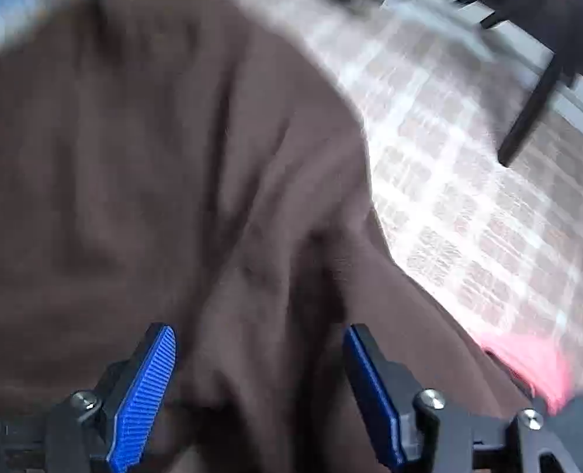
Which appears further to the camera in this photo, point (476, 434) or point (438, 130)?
point (438, 130)

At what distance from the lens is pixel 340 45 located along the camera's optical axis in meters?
0.29

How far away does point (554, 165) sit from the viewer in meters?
0.27

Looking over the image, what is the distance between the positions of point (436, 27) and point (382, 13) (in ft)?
0.20

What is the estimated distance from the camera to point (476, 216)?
0.793 feet

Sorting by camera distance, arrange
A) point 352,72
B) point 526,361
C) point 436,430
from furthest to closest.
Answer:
point 352,72, point 526,361, point 436,430

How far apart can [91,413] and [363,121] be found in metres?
0.25

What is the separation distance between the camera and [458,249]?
0.760ft

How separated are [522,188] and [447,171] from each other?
0.08 meters

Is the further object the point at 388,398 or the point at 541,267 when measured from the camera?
the point at 541,267

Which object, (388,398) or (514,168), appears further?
(514,168)

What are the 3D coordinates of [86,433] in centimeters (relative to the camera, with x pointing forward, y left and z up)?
(6.1, 4.4, -4.4)

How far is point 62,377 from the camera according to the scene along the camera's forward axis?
0.462ft

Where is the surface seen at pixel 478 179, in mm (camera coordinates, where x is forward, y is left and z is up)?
(252, -148, 44)

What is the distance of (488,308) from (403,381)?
0.564 ft

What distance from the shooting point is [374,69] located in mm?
282

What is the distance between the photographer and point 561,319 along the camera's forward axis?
0.712 feet

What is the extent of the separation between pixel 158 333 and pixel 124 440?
0.04 m

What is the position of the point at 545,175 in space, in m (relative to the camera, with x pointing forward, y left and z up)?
(0.260, -0.229, 0.053)

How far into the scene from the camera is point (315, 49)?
0.938 feet

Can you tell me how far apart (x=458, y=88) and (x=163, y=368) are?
31.9 centimetres

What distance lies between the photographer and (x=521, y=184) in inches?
10.01

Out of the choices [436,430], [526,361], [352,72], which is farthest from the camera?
[352,72]
